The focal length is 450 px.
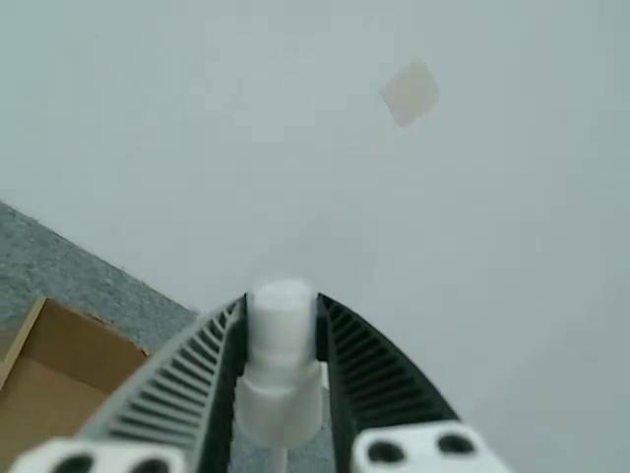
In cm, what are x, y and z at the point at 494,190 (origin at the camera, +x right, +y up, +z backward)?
(22.8, 5.5, -55.0)

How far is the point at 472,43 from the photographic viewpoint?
0.47 meters

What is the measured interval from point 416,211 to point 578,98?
0.705 ft

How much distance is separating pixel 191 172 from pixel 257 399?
390 millimetres

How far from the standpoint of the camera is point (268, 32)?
1.365ft

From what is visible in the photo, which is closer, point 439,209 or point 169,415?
point 169,415

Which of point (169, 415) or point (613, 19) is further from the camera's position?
point (613, 19)

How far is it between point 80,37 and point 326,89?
228 millimetres

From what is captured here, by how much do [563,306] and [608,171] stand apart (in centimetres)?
21.7

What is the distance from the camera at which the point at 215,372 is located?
0.302ft

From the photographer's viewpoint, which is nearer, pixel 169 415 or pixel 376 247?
pixel 169 415

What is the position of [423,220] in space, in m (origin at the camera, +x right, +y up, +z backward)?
(0.148, 0.020, -0.575)

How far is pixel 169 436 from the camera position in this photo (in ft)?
0.25

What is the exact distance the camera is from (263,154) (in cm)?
47.9

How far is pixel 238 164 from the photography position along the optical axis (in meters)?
0.48

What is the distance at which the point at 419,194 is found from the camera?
551 mm

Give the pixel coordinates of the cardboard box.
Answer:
(39, 374)

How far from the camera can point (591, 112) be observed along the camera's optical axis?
510 millimetres
